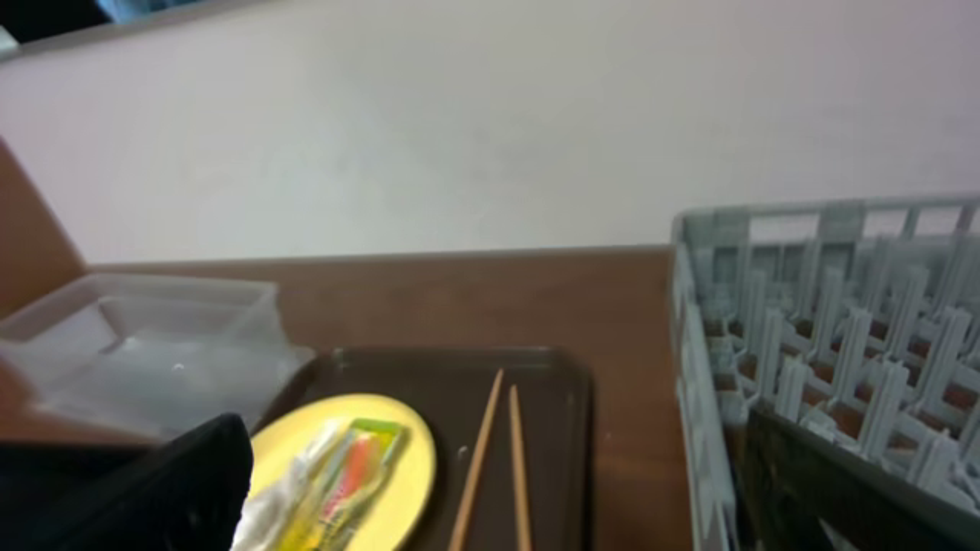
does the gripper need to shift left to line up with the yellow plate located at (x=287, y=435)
yep
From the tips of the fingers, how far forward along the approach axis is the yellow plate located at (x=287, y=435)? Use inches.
10.5 in
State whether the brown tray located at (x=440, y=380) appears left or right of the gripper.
left
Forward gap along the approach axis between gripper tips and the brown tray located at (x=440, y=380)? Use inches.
12.8 in
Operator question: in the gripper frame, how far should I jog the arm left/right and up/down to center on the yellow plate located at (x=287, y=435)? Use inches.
left 7.0 in, then down 9.6 in
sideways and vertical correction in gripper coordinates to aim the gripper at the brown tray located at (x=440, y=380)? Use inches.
left 1.8 in, then down 8.8 in
